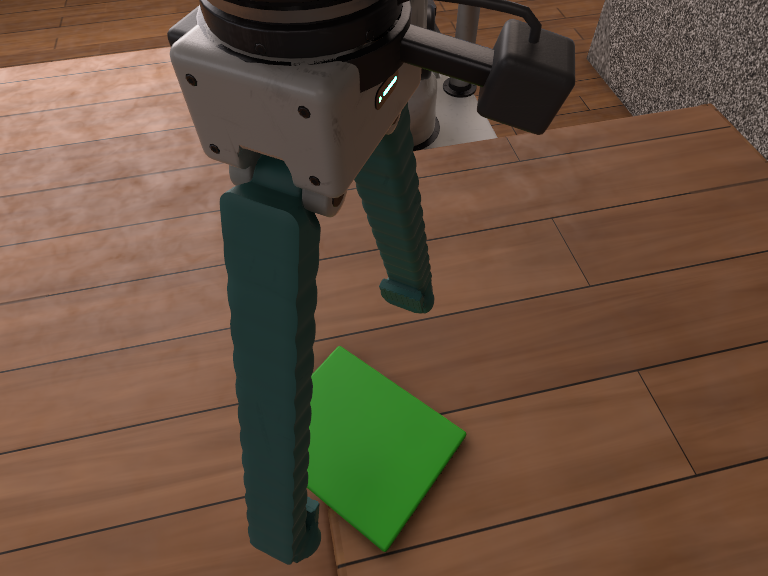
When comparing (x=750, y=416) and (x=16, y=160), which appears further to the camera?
(x=16, y=160)

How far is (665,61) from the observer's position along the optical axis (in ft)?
6.284

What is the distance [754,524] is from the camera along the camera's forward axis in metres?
0.464

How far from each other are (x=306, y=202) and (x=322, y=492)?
0.354 metres

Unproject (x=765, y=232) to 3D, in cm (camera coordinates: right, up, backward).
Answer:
(47.2, 6.9, -66.0)

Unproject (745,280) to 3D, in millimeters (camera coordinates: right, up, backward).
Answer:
(419, 9, -618)

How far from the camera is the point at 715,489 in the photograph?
1.580 ft

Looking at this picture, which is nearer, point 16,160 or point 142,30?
point 16,160

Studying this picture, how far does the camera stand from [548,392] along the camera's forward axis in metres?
0.538

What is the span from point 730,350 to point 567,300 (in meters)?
0.172

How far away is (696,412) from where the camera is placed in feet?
1.721

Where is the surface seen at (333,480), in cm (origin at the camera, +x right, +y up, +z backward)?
(-4.6, -17.4, -48.1)

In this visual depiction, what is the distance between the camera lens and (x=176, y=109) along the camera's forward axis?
0.978 metres

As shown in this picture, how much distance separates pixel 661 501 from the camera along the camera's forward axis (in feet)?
1.562

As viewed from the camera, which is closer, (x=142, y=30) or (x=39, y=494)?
(x=39, y=494)

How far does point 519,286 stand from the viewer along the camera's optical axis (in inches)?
24.22

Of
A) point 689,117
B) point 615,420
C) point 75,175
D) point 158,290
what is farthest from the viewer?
point 75,175

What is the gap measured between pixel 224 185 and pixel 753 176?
2.521 feet

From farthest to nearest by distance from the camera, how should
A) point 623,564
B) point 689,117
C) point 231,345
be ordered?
point 689,117, point 231,345, point 623,564

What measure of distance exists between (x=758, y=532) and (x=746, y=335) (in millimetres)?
208

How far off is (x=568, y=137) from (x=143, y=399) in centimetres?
67.0

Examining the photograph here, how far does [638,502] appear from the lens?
18.73 inches

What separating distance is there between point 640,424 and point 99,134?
37.34 inches
